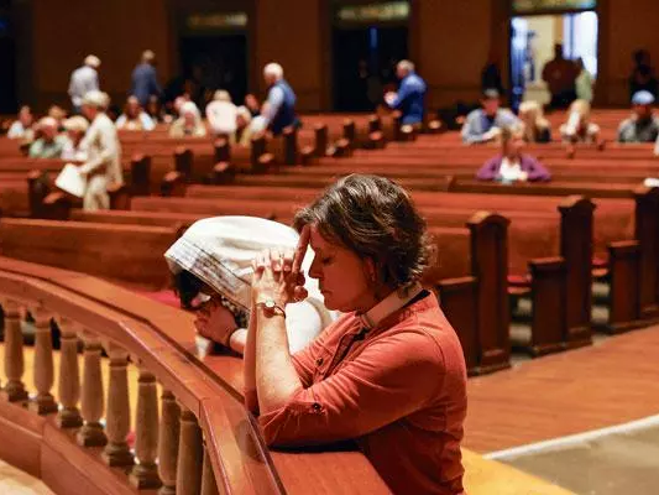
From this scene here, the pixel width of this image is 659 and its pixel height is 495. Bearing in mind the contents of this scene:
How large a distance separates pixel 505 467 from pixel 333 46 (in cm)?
1688

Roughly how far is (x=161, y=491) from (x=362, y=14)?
1697 centimetres

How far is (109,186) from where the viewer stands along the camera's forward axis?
927 centimetres

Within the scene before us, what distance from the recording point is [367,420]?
2.03 meters

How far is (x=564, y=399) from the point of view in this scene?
5.29m

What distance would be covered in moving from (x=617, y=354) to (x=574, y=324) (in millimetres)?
339

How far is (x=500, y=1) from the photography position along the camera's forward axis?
1773 cm

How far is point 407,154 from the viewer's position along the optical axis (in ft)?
35.2

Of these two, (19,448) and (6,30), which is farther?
(6,30)

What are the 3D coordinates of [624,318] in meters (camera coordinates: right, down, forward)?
(1.68, 0.40, 6.76)

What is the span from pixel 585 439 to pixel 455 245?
5.15ft

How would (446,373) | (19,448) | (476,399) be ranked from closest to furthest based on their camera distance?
1. (446,373)
2. (19,448)
3. (476,399)

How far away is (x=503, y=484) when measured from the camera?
9.69 ft

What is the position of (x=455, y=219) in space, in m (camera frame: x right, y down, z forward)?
(0.69, -0.15, 6.54)

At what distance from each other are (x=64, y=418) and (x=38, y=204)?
496 centimetres

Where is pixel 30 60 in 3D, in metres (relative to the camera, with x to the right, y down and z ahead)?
(-5.48, -3.43, 21.70)

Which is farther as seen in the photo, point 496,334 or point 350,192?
point 496,334

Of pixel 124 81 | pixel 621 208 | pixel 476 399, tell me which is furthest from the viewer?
pixel 124 81

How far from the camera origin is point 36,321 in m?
4.08

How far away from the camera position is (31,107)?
21.7 metres

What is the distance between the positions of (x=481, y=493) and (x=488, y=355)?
302 centimetres

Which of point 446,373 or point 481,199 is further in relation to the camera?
point 481,199

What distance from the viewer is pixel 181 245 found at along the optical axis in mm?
2765
